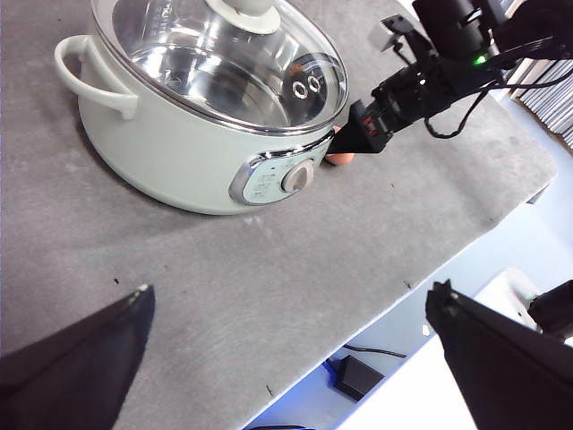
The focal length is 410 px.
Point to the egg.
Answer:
(340, 160)

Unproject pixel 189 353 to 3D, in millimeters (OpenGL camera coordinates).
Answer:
(-85, -114, -336)

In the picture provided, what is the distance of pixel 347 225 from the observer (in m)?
0.499

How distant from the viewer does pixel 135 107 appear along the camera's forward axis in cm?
31.5

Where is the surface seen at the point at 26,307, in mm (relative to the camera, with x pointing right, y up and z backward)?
(-203, -70, -310)

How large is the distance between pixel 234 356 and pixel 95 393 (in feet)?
0.867

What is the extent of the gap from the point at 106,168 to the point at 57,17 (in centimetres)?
23.7

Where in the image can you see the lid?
[225,54]

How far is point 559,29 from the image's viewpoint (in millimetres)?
342

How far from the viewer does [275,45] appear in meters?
0.463

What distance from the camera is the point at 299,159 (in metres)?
0.373

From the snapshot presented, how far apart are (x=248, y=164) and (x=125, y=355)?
24.7 centimetres

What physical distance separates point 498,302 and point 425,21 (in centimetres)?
34.7

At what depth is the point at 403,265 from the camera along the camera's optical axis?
19.55 inches

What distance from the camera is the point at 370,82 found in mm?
727

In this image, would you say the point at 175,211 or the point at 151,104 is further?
the point at 175,211

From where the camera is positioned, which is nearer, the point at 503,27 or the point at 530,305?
the point at 503,27

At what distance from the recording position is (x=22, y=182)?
1.197ft

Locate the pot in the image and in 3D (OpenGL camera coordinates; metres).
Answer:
(192, 117), at (-0.075, 0.073, -0.306)

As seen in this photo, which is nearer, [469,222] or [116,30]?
[116,30]
